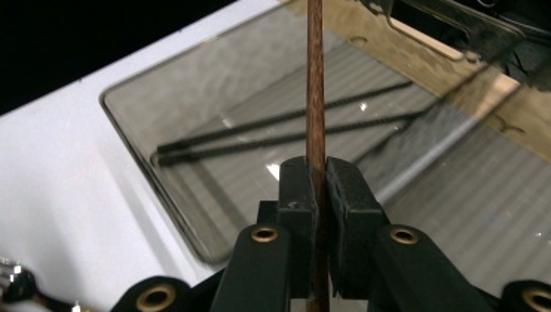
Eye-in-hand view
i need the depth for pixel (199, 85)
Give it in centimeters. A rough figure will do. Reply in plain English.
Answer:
From the viewpoint of this photo, pixel (199, 85) is 27 cm away.
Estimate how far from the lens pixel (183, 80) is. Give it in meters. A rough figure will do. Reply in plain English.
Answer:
From where the picture was taken, pixel (183, 80) is about 0.26 m away.
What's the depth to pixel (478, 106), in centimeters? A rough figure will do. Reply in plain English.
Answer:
From the lens, pixel (478, 106) is about 27 cm away.
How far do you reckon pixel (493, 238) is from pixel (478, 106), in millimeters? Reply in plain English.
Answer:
Pixel (493, 238) and pixel (478, 106) are 114 mm apart.
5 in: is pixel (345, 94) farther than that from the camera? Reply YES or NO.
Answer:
YES
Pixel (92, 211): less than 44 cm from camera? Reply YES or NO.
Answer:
YES
